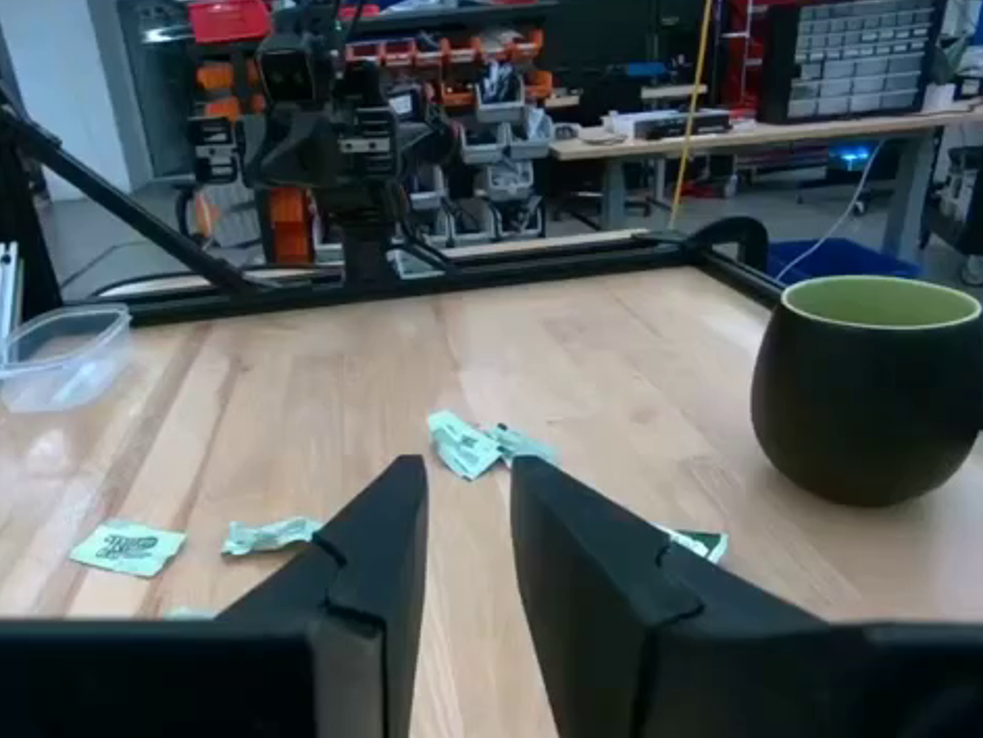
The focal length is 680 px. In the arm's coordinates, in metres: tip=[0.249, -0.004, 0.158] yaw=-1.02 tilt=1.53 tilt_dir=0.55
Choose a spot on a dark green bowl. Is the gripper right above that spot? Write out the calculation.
Dark green bowl: pixel (869, 380)
Going straight down, the gripper lands: below the picture
Error right in the picture ≈ 0.208 m
Error up in the picture ≈ 0.197 m
Picture right, in the arm's axes = (cos(yaw), sin(yaw)) = (cos(-1.02), sin(-1.02)) = (0.523, -0.852)
Picture up, in the arm's axes = (-sin(yaw), cos(yaw)) = (0.852, 0.523)
Move = error right * picture right + error up * picture up = 0.208 * (0.523, -0.852) + 0.197 * (0.852, 0.523) = (0.277, -0.074) m
Goal = tip + move = (0.249, -0.004) + (0.277, -0.074) = (0.526, -0.078) m
Length of the move = sqrt(0.277^2 + (-0.074)^2) = 0.287 m
Lined up (within 0.02 m)? 0.287 >= 0.02, so no
